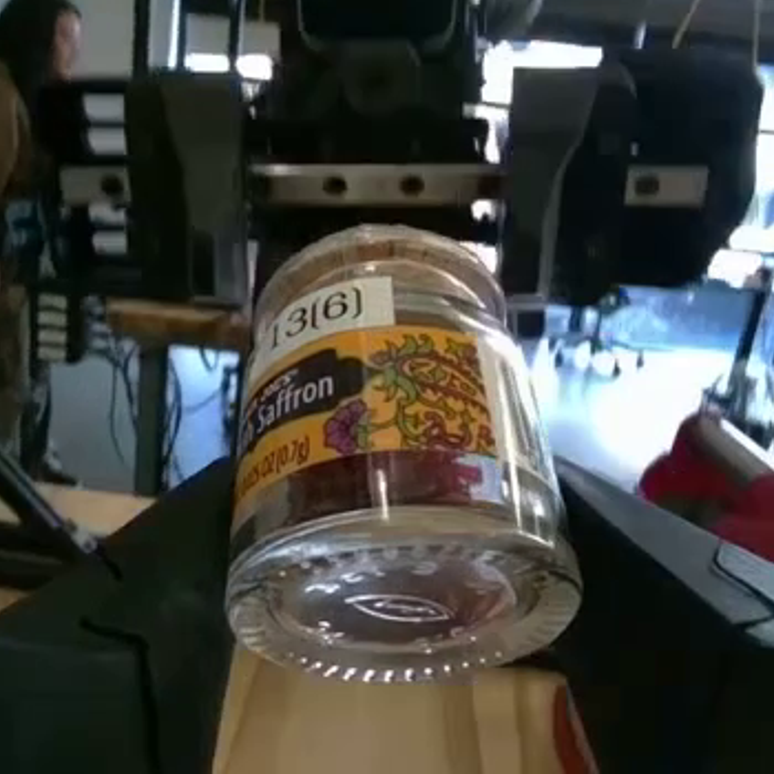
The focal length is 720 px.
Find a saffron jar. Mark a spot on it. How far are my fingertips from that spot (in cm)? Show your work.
Where the fingertips would meet: pixel (401, 492), depth ~ 10.9 cm
Saffron jar: pixel (408, 578), depth ~ 7.2 cm
Ahead = object depth - fingertip depth = 7.2 - 10.9 = -3.7 cm
Right of the fingertips ~ -0.3 cm
Down from the fingertips ~ 0.2 cm
Distance = sqrt(ahead**2 + right**2 + down**2) = sqrt((-3.7)**2 + (-0.3)**2 + 0.2**2) = 3.7 cm
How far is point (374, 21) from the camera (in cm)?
18.9
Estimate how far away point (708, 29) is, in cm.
394.9
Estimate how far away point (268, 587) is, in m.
0.07
